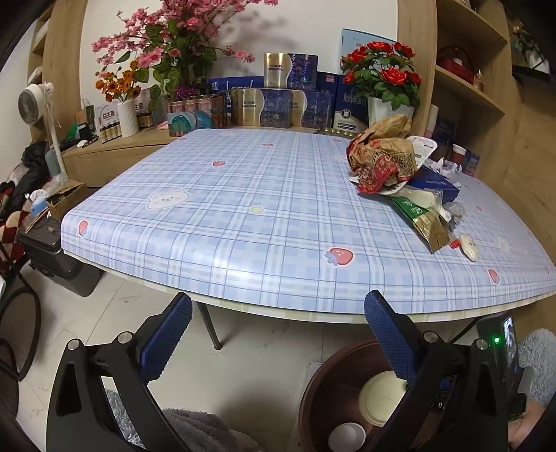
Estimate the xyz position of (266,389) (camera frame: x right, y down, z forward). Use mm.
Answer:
(-29, 443, 480)

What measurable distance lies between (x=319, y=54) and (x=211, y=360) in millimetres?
1267

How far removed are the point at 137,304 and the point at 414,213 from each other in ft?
2.79

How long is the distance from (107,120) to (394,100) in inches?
58.75

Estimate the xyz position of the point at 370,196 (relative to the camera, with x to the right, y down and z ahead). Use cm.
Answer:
(14.9, -5.4, 31.4)

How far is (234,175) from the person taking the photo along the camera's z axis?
1.129 ft

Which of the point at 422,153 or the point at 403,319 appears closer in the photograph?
the point at 403,319

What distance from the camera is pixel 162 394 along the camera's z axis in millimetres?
411

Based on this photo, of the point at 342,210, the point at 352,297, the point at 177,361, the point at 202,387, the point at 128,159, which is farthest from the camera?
the point at 128,159

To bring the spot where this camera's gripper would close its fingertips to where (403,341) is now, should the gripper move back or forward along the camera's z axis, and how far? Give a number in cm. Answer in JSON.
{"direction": "back", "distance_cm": 6.6}

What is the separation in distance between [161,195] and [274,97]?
65.8cm

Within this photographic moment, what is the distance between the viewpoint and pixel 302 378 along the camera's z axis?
50.9 cm

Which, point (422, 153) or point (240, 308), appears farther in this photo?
point (422, 153)

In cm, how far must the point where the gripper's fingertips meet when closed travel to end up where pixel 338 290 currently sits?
8.3

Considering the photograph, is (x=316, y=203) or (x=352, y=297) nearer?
(x=352, y=297)

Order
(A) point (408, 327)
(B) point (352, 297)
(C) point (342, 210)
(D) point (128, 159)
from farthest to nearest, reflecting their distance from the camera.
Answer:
(D) point (128, 159)
(C) point (342, 210)
(B) point (352, 297)
(A) point (408, 327)

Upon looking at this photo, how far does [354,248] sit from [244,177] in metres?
0.21

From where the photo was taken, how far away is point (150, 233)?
0.22m

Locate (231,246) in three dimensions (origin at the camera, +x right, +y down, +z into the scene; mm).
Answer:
(-44, 15, 211)

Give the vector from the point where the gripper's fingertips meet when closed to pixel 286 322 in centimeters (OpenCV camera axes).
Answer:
(3.4, 26.5, 52.4)

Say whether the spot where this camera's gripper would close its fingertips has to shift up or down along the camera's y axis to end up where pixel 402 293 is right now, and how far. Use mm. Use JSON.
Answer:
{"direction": "down", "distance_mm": 28}

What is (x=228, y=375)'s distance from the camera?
1.647 ft

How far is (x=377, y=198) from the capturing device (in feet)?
1.02

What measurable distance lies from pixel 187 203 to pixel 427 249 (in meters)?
0.32

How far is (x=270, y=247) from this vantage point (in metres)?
0.21

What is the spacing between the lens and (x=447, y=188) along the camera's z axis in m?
0.28

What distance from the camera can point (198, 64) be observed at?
2.522 ft
